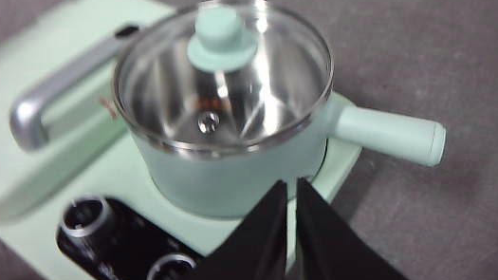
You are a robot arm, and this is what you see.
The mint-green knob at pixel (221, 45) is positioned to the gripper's left.
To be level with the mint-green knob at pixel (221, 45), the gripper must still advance 7 inches.
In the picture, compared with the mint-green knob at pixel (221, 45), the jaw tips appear lower.
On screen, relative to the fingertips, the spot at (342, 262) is lower.
